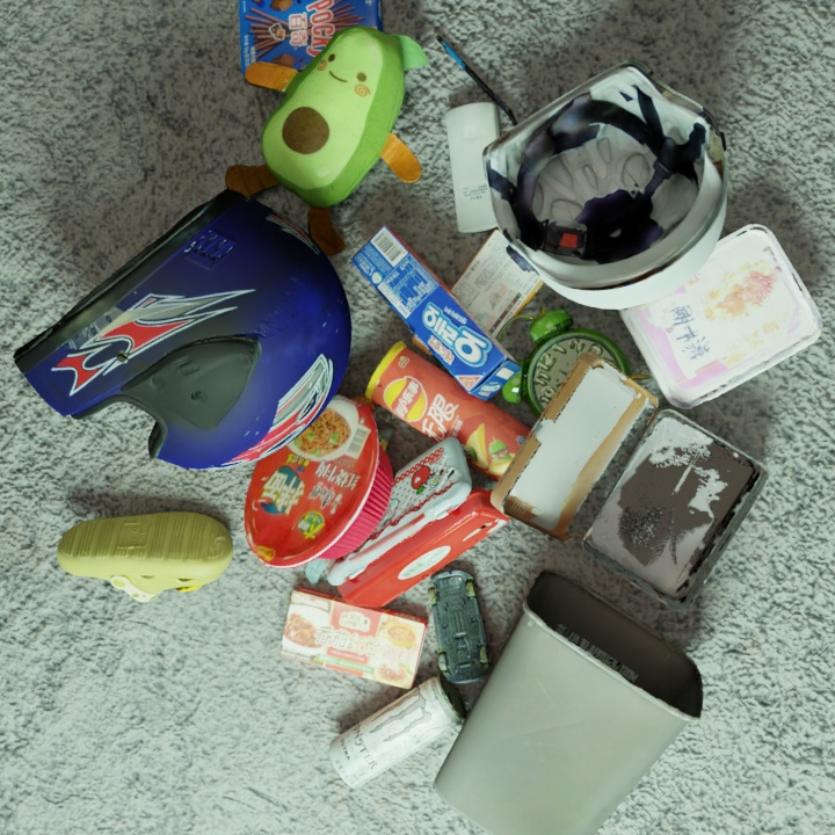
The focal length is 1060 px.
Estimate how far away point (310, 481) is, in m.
1.081
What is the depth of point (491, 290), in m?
1.133
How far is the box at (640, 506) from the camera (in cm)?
107.5
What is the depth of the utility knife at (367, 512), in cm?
117.7
